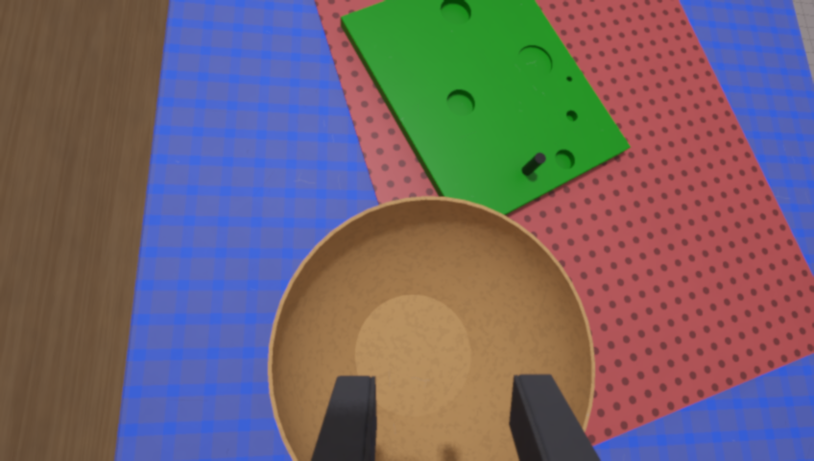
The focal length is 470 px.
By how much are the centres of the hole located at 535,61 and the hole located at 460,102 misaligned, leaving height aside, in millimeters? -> 79
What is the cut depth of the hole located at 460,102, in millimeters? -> 7
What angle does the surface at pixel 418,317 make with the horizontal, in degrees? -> 0
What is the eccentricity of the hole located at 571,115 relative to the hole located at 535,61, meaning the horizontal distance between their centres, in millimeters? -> 56
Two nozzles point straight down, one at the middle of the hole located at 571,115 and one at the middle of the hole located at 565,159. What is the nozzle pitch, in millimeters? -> 40
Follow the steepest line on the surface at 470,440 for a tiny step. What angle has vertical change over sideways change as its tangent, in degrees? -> 51
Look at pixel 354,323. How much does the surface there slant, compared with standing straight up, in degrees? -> 46
